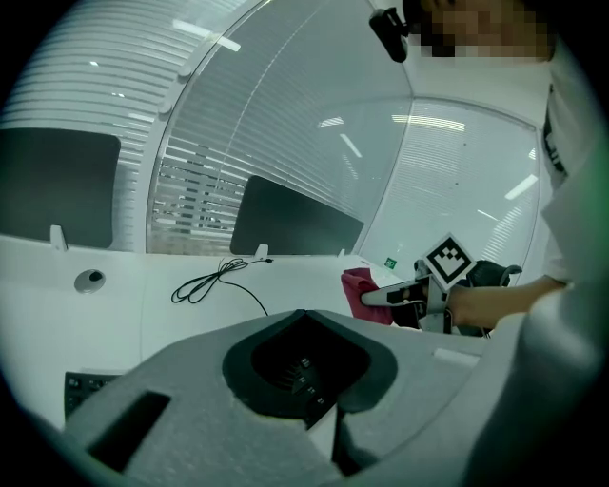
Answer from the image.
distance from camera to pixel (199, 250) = 354 millimeters
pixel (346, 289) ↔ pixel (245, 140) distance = 446 millimeters
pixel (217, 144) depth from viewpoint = 287 millimeters
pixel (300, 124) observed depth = 399 millimeters
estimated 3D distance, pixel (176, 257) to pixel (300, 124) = 547 millimeters
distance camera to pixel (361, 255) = 1144 millimeters
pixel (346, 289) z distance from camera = 263 millimeters
